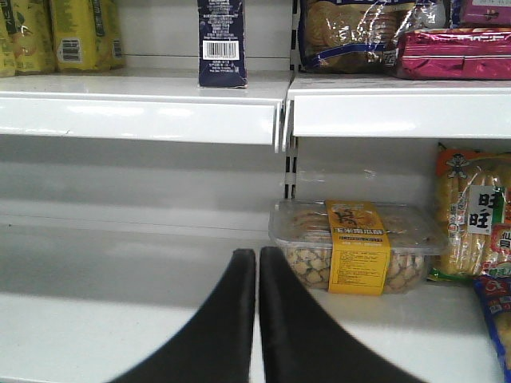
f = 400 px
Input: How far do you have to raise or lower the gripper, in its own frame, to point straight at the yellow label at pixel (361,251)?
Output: Down 20.4 cm
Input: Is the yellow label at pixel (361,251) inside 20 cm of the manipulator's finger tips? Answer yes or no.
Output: No
